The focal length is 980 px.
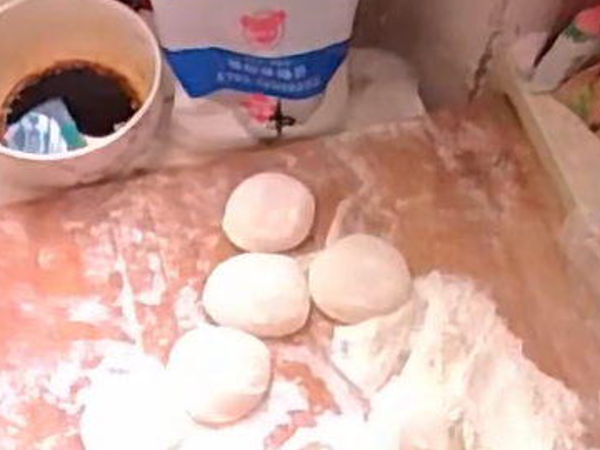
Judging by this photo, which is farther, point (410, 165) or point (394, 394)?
point (410, 165)

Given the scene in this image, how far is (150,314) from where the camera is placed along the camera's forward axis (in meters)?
0.50

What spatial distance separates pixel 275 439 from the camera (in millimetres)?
476

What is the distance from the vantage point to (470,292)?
0.52 meters

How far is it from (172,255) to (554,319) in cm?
20.4

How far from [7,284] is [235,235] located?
0.12m

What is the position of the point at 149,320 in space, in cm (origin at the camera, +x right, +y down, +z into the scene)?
(-7.7, 4.9, 49.8)

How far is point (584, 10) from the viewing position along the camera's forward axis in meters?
0.49

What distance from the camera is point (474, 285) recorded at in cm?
52.0

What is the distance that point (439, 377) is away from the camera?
1.612ft

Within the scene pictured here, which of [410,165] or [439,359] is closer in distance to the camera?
[439,359]

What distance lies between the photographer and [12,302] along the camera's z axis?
0.50 meters

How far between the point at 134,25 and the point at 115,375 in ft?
0.69

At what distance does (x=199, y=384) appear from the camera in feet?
1.56

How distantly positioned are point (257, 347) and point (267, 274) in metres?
0.04

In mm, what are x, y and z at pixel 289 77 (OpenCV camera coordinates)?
(-6, -78, 517)

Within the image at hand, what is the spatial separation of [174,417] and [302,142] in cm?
17.1

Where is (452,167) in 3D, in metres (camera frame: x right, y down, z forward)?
(0.085, -0.032, 0.548)

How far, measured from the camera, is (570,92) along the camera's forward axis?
20.95 inches

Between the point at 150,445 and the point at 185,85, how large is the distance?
0.635 ft
